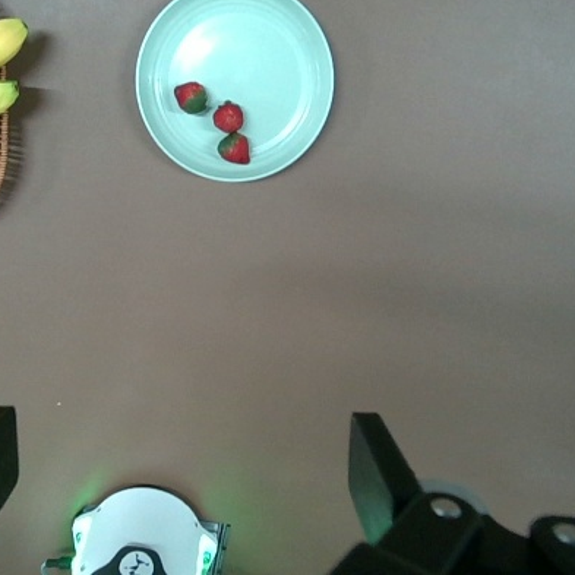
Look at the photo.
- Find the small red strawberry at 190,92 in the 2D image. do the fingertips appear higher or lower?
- lower
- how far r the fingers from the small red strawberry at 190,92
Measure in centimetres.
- 44.6cm
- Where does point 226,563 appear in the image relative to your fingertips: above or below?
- below
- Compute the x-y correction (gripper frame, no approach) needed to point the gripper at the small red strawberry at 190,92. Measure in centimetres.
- left 1.9cm; up 16.2cm
